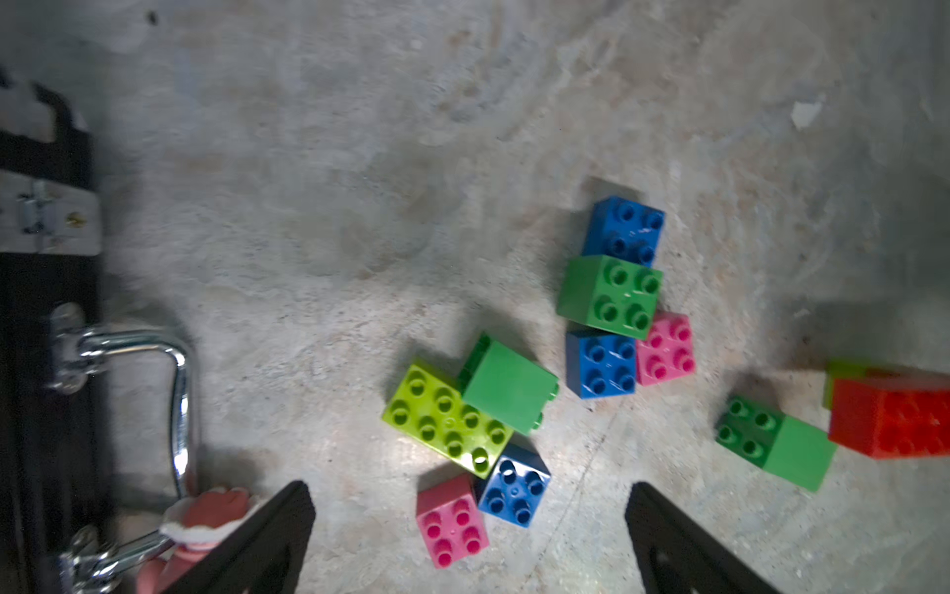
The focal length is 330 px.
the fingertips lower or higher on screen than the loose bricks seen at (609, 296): Lower.
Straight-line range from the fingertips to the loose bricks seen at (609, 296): 104 millimeters.
